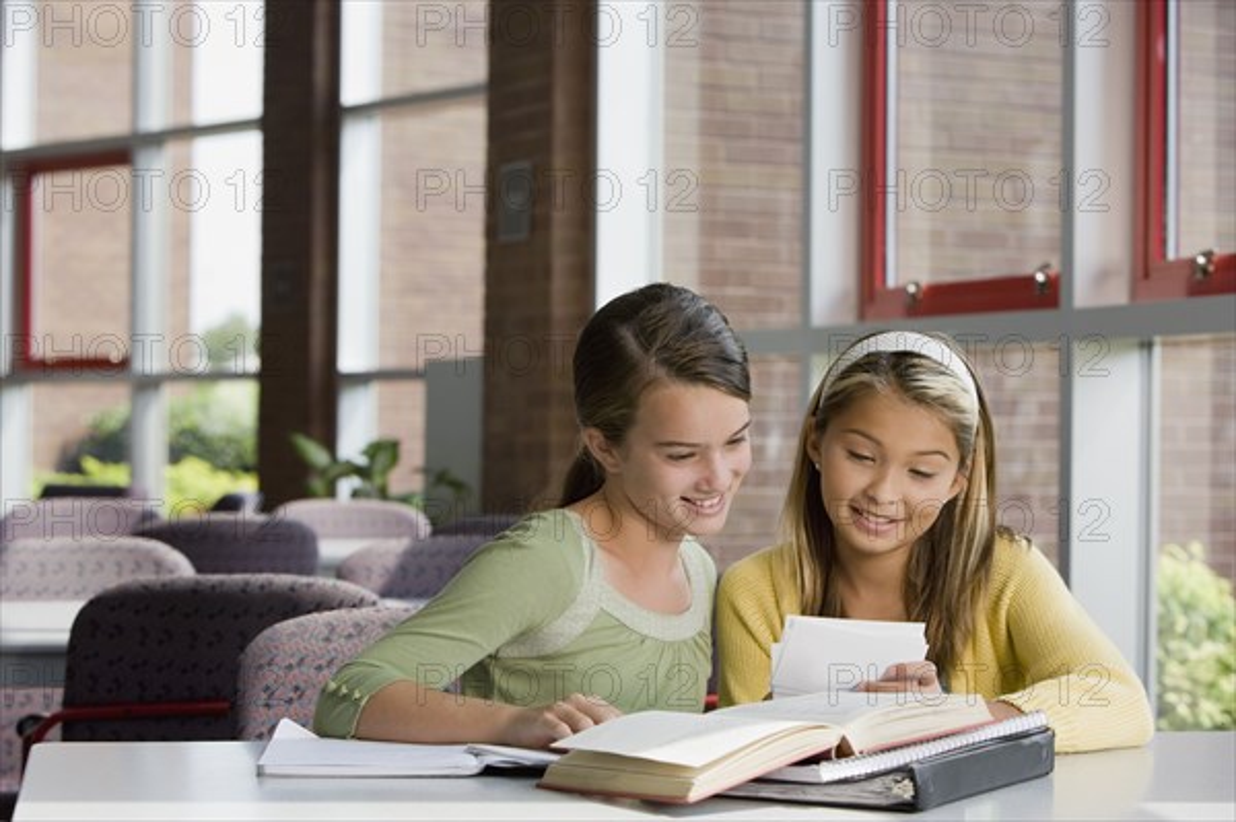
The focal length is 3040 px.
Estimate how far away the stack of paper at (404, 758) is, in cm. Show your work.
Endpoints: (264, 747), (557, 757)
Actual size ≈ 25.9 cm
Size in pixels = √((557 - 264)² + (757 - 747)²) = 293 px
Distance from the camera = focal length · actual size / size in pixels = 3040 · 25.9 / 293 = 268.7 cm
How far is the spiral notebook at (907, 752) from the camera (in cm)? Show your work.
Endpoints: (759, 779), (1046, 716)
Actual size ≈ 24.6 cm
Size in pixels = √((1046 - 759)² + (779 - 716)²) = 294 px
Distance from the camera = focal length · actual size / size in pixels = 3040 · 24.6 / 294 = 254.4 cm
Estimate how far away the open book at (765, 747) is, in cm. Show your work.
Endpoints: (547, 768), (994, 719)
Actual size ≈ 37.5 cm
Size in pixels = √((994 - 547)² + (768 - 719)²) = 450 px
Distance from the camera = focal length · actual size / size in pixels = 3040 · 37.5 / 450 = 253.3 cm
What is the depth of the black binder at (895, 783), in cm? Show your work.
Endpoints: (726, 796), (1054, 737)
Actual size ≈ 27.6 cm
Size in pixels = √((1054 - 726)² + (796 - 737)²) = 333 px
Distance from the camera = focal length · actual size / size in pixels = 3040 · 27.6 / 333 = 252.0 cm
